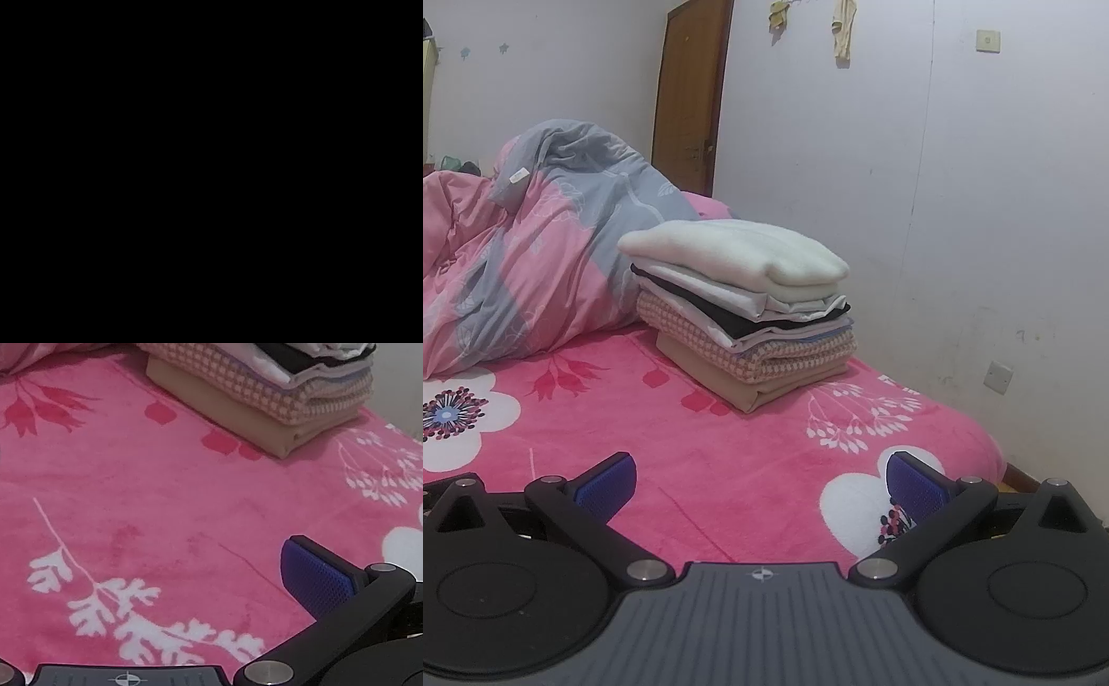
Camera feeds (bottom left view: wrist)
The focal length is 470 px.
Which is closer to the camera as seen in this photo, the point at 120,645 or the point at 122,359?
the point at 120,645

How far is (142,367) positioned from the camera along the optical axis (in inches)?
26.25

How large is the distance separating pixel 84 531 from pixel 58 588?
68 mm

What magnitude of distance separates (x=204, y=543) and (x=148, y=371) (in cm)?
33.0

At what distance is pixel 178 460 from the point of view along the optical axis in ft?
1.682

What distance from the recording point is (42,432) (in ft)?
1.635

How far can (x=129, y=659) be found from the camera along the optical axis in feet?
1.023

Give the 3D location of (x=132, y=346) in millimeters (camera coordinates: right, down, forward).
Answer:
(-122, -266, 709)

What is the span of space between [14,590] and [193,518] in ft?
0.587

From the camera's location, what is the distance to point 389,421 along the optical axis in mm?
1401

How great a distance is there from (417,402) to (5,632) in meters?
1.335

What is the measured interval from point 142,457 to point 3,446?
15.0 cm

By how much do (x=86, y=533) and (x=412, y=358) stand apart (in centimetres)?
122.1

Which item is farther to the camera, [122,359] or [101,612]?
[122,359]

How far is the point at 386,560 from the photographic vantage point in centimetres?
44.8

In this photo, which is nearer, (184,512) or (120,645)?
(120,645)

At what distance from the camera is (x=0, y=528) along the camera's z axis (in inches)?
14.76

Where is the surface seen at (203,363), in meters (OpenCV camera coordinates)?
(-0.007, -0.182, 0.553)

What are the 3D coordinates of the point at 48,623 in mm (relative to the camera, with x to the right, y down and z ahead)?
(-111, 80, 316)

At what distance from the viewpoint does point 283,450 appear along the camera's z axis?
1.781 feet

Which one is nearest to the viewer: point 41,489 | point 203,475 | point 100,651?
point 100,651

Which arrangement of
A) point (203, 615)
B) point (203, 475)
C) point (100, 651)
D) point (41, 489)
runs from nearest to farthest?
point (100, 651) → point (203, 615) → point (41, 489) → point (203, 475)

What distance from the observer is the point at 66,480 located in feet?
1.461
